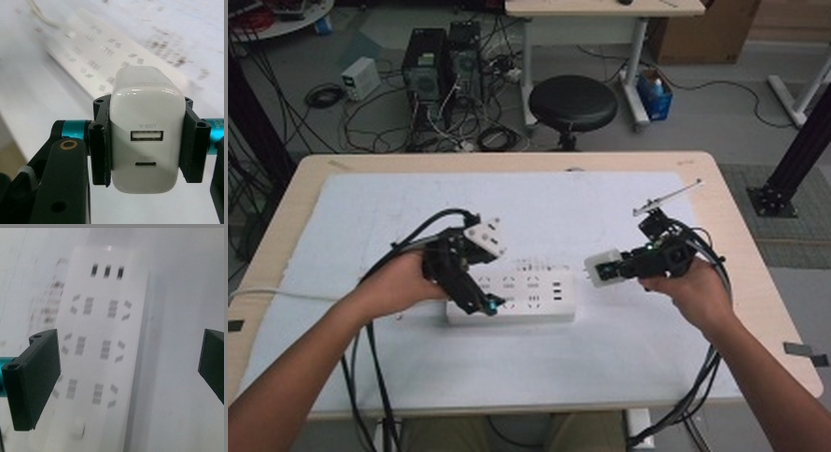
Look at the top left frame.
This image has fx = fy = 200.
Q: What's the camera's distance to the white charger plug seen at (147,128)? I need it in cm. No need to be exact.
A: 9 centimetres.
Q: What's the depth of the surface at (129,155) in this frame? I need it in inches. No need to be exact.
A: 4 inches.
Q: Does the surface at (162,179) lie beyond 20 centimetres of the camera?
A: No.
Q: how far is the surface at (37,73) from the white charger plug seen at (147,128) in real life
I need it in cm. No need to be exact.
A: 30 centimetres.
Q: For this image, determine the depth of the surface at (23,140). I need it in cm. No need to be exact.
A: 31 centimetres.
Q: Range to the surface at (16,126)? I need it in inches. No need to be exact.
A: 13 inches.
